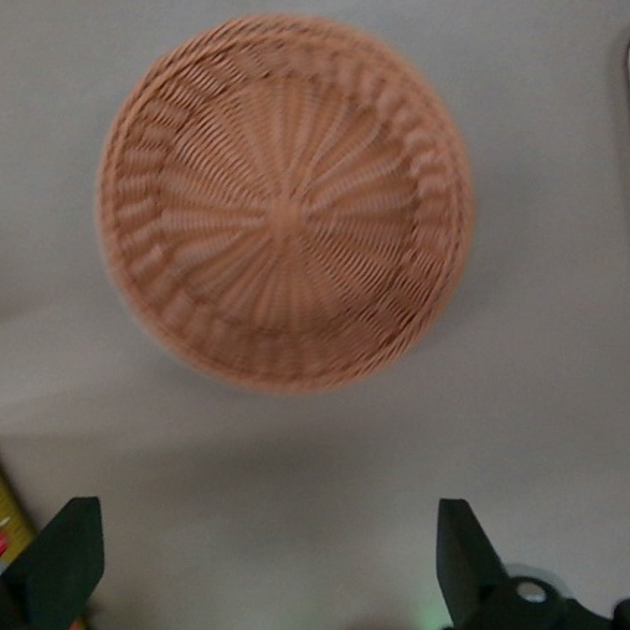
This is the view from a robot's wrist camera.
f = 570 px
Query: What's the basket at pixel (x=285, y=200)'s width? Use cm.
Result: 28.9
